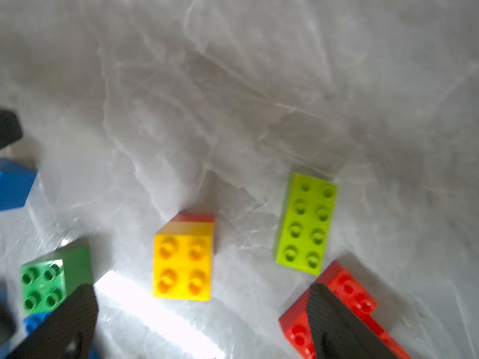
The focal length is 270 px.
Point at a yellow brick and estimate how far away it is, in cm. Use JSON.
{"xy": [183, 240], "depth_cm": 14.7}
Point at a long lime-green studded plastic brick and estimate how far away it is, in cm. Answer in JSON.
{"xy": [310, 201], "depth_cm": 20.0}
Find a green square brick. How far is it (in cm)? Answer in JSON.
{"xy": [52, 276], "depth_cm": 18.8}
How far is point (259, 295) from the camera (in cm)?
21.5
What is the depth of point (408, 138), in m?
0.216
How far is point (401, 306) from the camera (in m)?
0.206
